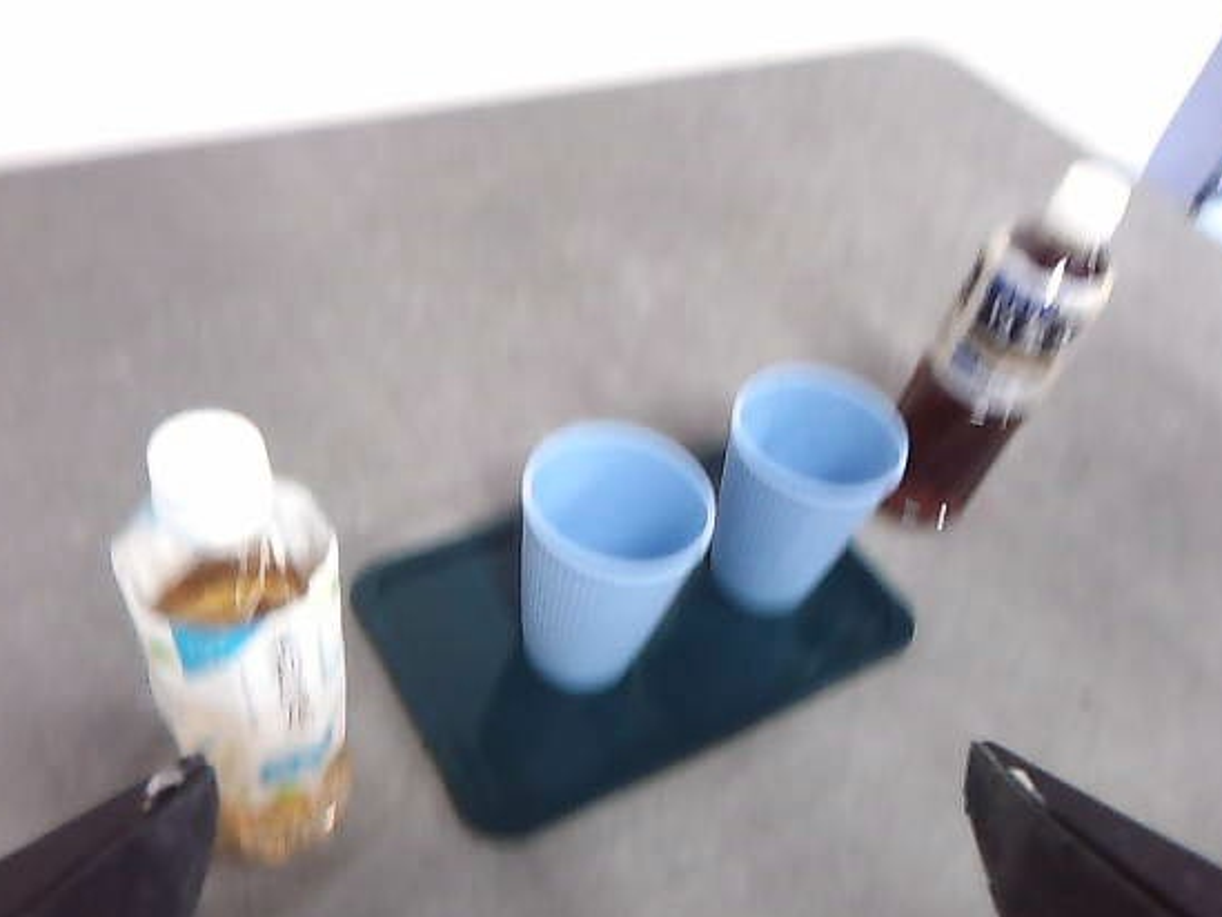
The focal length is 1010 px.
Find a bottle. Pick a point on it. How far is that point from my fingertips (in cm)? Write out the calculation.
Where the fingertips would meet: pixel (603, 778), depth ≈ 12.3 cm
Bottle: pixel (225, 566), depth ≈ 29.9 cm
Ahead = object depth − fingertip depth = 29.9 − 12.3 = 17.6 cm
Right of the fingertips ≈ -11.0 cm
Down from the fingertips ≈ -2.1 cm
Total distance = √(ahead² + right² + down²) = √(17.6² + (-11.0)² + (-2.1)²) = 20.9 cm
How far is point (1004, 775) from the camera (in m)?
0.109
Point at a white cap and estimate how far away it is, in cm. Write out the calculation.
Position in the image: (210, 468)
Edge pixels: (210, 410), (210, 544)
Size in pixels = 544 − 410 = 134 px
True size ≈ 4.0 cm
Depth = focal length × true size / size in pixels = 1010 × 4.0 / 134 = 30.1 cm
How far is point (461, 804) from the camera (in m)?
0.443
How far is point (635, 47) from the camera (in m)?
0.894
